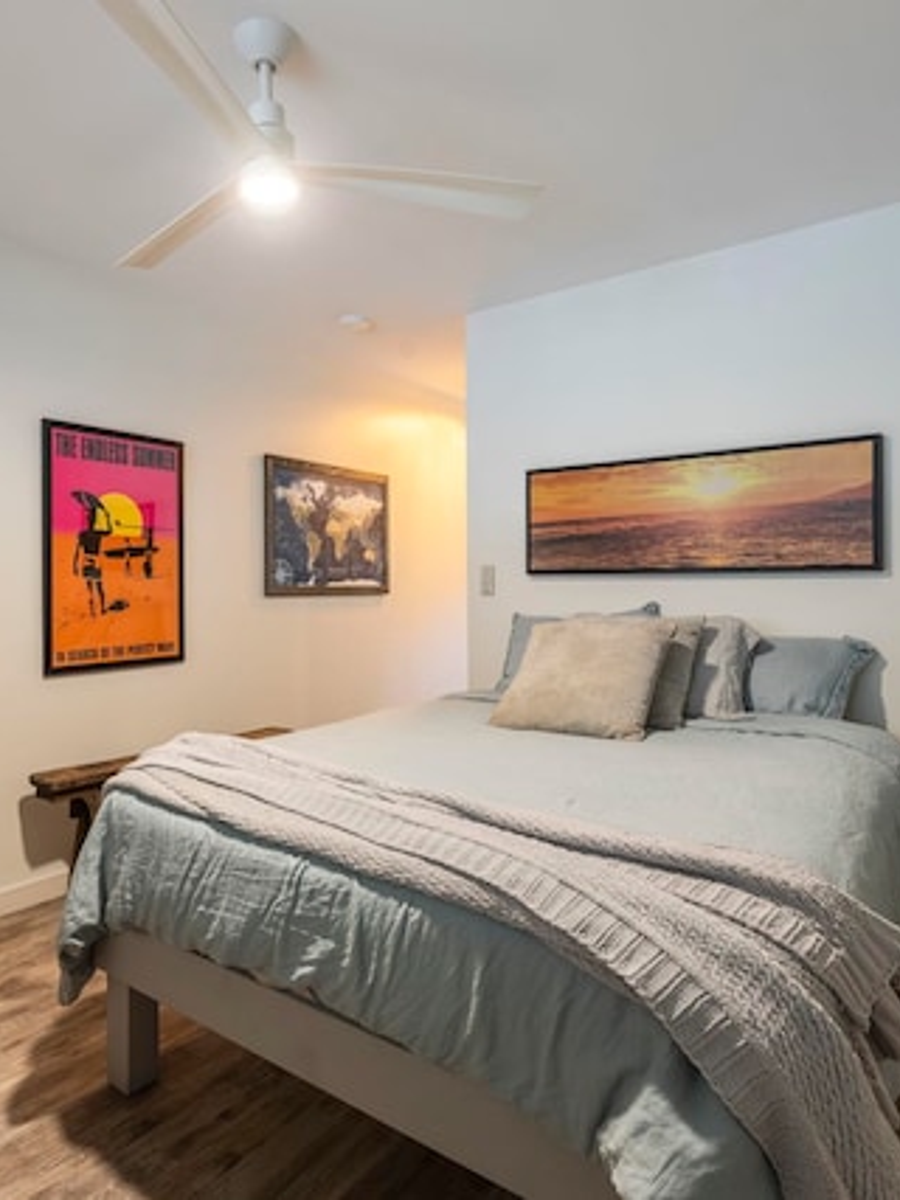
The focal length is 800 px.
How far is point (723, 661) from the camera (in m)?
2.633
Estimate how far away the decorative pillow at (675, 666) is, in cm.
254.7
